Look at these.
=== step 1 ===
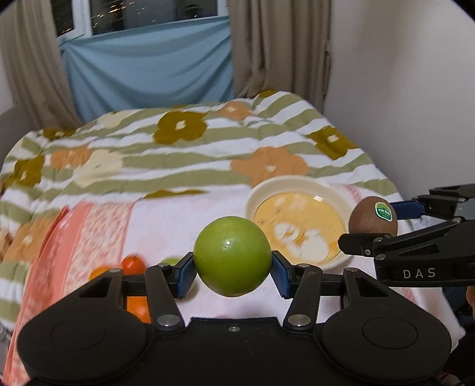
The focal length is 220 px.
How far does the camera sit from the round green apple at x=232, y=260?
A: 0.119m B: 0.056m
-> A
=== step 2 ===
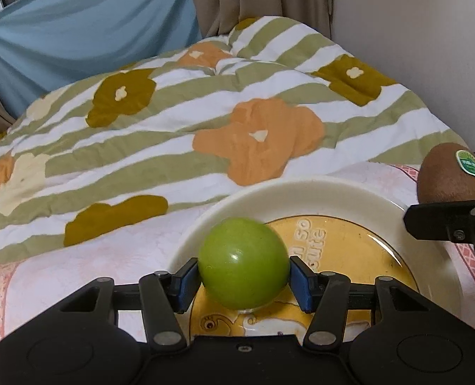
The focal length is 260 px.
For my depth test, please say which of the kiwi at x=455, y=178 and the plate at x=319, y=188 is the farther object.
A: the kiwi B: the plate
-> B
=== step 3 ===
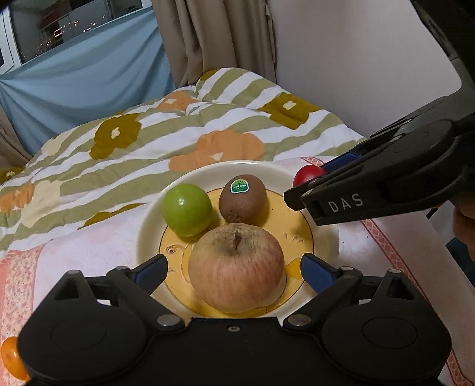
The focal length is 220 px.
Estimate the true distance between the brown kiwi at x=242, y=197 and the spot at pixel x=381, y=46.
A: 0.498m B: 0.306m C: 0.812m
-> C
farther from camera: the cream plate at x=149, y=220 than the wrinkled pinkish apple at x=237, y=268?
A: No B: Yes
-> B
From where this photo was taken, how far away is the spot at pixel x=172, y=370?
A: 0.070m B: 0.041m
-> B
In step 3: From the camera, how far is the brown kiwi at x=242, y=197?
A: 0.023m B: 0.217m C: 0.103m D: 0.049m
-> B
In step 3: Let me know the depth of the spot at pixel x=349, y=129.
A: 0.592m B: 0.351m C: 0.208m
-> A
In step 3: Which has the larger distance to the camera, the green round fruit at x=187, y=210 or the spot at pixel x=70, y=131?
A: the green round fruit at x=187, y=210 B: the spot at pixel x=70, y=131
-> B
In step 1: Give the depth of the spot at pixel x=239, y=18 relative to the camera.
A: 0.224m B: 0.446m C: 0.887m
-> C
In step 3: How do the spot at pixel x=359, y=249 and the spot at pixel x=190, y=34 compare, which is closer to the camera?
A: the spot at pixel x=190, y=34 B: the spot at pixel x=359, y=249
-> B
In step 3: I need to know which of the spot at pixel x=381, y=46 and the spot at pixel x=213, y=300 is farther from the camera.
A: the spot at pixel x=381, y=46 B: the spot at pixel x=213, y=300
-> A
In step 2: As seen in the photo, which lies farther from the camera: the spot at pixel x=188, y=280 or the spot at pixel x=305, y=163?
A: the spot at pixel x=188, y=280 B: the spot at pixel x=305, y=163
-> B
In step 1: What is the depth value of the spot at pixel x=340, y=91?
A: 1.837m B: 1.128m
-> B
